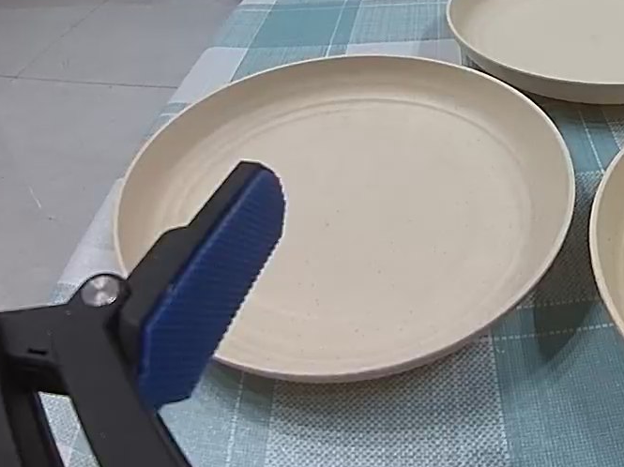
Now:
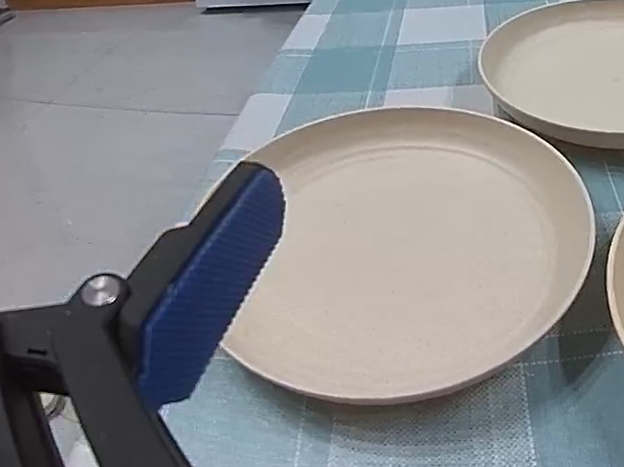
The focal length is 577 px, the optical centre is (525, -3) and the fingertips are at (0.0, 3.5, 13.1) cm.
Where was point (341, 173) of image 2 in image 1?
[294, 126]
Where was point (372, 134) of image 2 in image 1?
[329, 85]
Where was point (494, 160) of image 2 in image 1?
[462, 114]
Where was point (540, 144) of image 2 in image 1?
[514, 95]
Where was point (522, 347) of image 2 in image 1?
[490, 319]
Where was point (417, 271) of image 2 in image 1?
[374, 233]
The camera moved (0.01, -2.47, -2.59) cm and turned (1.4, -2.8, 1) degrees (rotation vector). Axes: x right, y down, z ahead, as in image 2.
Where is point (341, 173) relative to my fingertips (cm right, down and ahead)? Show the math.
Match in image 1: (294, 126)
Lens distortion: too large to triangulate
Estimated depth ~ 31.3 cm
Right of the camera ~ -10.7 cm
Down from the camera ~ 10.2 cm
Offset = (right, down, depth) - fingertips = (-10.7, 10.2, 31.3) - (0.0, 3.5, 13.1) = (-10.7, 6.7, 18.2) cm
Between the fingers? no
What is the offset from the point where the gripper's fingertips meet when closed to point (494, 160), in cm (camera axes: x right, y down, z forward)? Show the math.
Match in image 1: (462, 114)
Lens distortion: too large to triangulate
Estimated depth ~ 31.7 cm
Right of the camera ~ -1.7 cm
Down from the camera ~ 9.2 cm
Offset = (right, down, depth) - fingertips = (-1.7, 9.2, 31.7) - (0.0, 3.5, 13.1) = (-1.7, 5.7, 18.6) cm
Between the fingers? no
